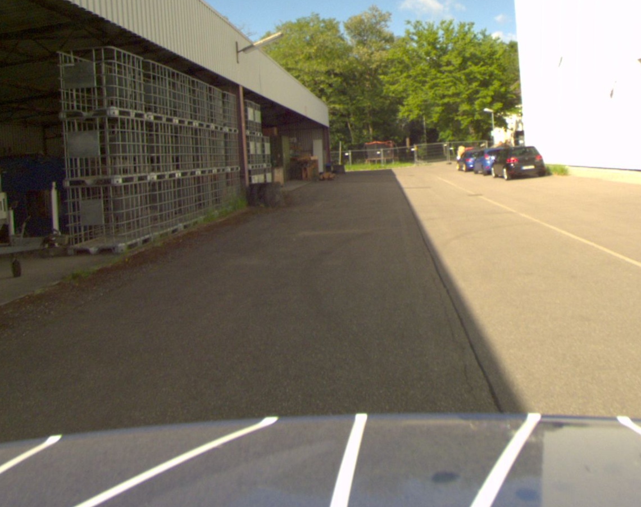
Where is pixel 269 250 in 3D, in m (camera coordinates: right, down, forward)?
(-0.85, -0.09, 9.54)

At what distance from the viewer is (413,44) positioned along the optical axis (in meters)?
52.7

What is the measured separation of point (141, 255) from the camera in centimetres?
940

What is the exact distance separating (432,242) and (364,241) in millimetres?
1353

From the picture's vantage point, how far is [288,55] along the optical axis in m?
49.6

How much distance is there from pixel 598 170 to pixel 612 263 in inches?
717

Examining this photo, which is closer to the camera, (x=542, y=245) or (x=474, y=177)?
(x=542, y=245)

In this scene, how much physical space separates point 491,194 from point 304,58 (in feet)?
115

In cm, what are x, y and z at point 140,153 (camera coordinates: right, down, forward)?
(-329, -190, 968)

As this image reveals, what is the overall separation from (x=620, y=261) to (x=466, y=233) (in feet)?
11.1

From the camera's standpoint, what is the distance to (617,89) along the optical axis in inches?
770

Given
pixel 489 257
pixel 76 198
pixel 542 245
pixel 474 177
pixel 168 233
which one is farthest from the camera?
pixel 474 177

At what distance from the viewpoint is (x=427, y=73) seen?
49.2 m

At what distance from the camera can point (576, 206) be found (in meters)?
12.7

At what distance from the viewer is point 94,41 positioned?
14.0 meters

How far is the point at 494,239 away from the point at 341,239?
9.59 ft

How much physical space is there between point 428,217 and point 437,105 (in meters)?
42.1

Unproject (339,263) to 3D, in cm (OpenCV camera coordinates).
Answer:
(35, 12, 810)

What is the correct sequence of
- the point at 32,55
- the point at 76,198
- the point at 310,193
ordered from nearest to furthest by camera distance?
the point at 76,198 → the point at 32,55 → the point at 310,193

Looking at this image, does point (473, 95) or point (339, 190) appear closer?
point (339, 190)

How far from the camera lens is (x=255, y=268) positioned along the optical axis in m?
8.22

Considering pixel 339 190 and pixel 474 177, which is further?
pixel 474 177

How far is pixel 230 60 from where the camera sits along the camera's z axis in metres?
14.7
